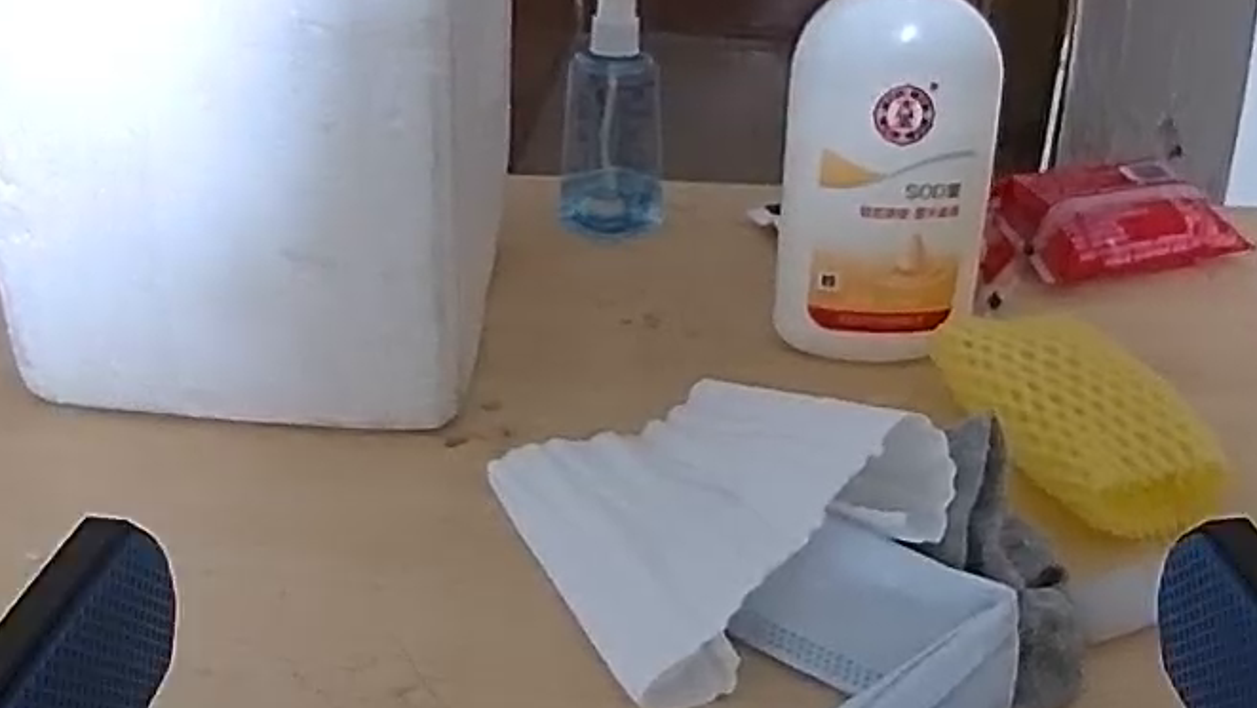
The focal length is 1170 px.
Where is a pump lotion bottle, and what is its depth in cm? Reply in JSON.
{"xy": [894, 101], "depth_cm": 41.2}
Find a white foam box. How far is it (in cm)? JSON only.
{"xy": [238, 109], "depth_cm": 34.6}
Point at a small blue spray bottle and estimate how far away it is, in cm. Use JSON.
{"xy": [609, 101], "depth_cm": 54.3}
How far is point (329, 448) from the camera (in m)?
0.378
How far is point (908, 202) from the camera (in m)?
0.425
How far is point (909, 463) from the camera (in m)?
0.282
